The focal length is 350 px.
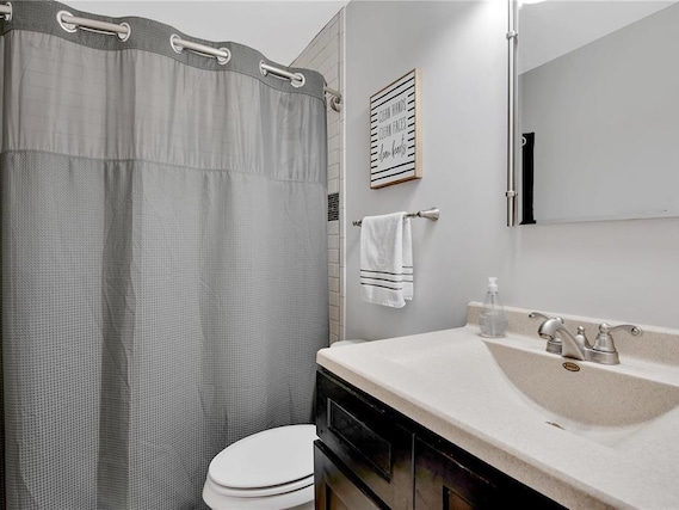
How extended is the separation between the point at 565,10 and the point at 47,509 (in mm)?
2081

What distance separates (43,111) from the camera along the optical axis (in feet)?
3.90

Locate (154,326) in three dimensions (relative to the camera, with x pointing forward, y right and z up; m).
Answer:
(1.30, -0.66, -0.26)

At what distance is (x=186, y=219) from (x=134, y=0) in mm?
1157

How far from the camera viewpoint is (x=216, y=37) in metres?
2.05

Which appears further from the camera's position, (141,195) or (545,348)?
(141,195)

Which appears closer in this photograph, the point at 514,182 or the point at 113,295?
the point at 514,182

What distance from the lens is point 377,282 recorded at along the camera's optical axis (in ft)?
4.30

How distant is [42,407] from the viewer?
1176 mm

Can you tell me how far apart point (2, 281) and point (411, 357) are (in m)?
1.30

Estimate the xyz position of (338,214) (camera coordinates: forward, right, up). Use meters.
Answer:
(1.82, 0.00, 0.21)

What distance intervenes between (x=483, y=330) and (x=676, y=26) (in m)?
0.75

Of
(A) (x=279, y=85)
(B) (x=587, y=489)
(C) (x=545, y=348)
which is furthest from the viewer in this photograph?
(A) (x=279, y=85)

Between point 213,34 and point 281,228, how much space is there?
127 cm

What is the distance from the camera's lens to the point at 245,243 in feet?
4.77

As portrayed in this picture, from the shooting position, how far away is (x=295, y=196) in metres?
1.62

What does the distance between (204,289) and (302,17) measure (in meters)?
1.45

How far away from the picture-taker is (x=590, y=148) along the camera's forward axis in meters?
0.79

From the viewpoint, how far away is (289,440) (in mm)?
1304

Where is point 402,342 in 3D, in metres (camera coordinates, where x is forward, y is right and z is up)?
(0.92, 0.17, -0.23)

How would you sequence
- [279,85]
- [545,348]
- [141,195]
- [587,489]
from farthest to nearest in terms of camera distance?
[279,85]
[141,195]
[545,348]
[587,489]

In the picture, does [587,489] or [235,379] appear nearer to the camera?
[587,489]

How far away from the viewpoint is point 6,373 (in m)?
1.15
